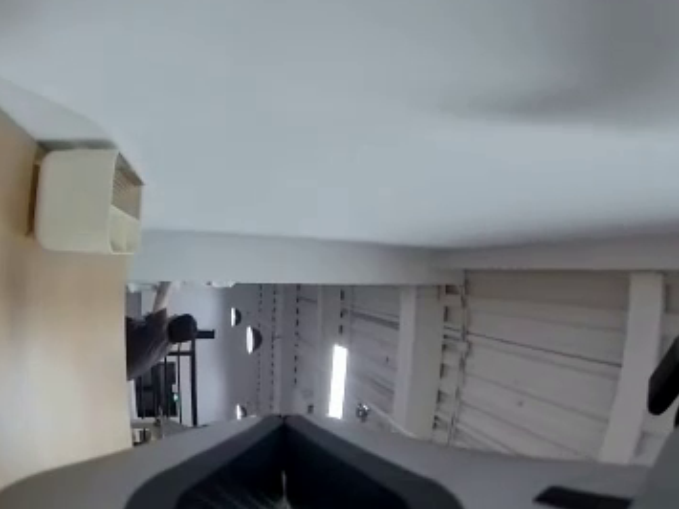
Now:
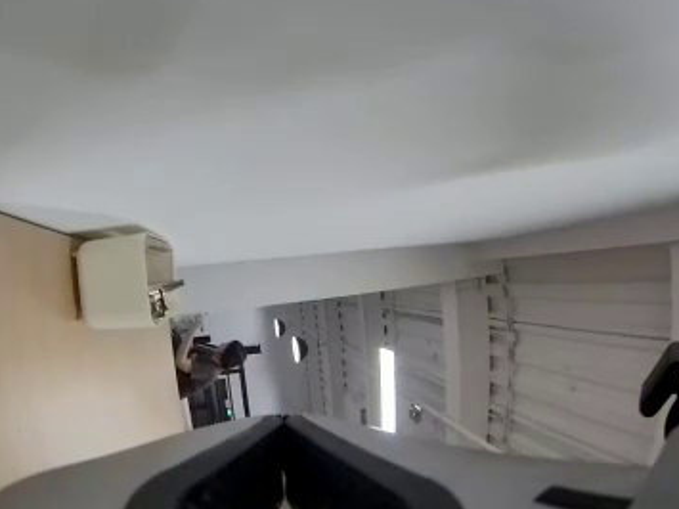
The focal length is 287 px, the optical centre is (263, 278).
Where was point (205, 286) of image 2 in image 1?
[167, 253]
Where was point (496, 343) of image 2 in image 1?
[448, 352]
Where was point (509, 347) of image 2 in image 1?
[461, 357]
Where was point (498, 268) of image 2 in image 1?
[459, 279]
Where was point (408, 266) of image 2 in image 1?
[374, 264]
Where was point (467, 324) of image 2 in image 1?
[422, 331]
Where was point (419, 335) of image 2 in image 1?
[374, 338]
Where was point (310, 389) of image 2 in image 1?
[260, 382]
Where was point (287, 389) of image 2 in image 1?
[237, 380]
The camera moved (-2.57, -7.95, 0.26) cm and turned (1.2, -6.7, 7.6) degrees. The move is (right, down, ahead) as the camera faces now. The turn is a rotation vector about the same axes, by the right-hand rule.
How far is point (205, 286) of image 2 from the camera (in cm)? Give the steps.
Same point in image 1: (167, 253)
Lens distortion: small
Corrected for the turn = (167, 253) rotated by (-1.2, 6.7, -7.6) degrees = (201, 270)
Disparity in y = 270 - 286 = -16 px
Pixels from centre = 270 - 278 = -8 px
Depth = (focal length * move down - pixels from centre * move ahead) / disparity = (287 * (-7.95) - (-8) * 0.26) / (-16) = (-2281.65 - (-2.08)) / (-16) = -2279.57 / (-16) = 142.5 cm
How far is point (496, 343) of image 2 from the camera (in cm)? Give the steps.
Same point in image 1: (448, 352)
Lens distortion: too large to triangulate
Depth: about 178.6 cm
